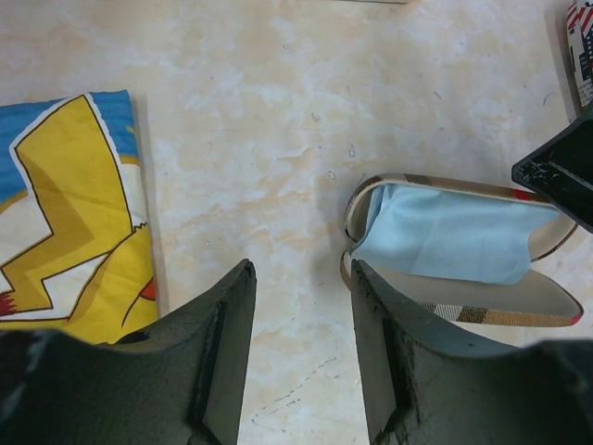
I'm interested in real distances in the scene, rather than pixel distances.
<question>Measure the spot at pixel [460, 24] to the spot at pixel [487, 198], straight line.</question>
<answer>Approx. 7.0 in.</answer>
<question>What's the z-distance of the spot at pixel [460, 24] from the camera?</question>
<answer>Approx. 12.2 in.</answer>
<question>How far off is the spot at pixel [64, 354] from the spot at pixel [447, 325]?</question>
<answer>Approx. 3.0 in.</answer>
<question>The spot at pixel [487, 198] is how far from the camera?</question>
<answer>Approx. 9.0 in.</answer>
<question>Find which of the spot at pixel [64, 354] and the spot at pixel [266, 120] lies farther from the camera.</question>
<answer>The spot at pixel [266, 120].</answer>
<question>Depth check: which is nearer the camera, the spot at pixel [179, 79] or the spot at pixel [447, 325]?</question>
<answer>The spot at pixel [447, 325].</answer>
